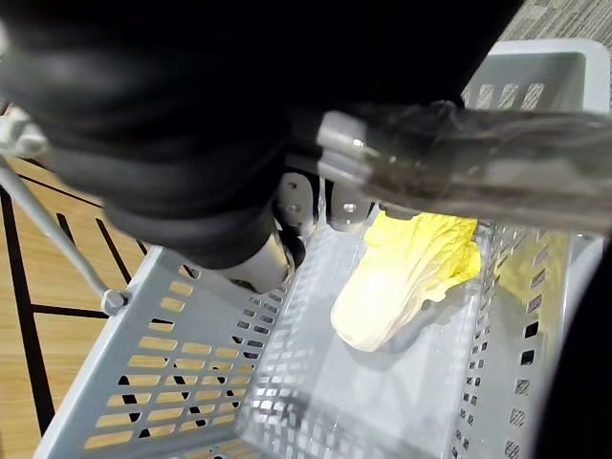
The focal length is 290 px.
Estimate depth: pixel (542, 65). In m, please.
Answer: 0.167
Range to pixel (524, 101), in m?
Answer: 0.186
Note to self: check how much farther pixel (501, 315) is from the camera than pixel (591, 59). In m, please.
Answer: 0.039
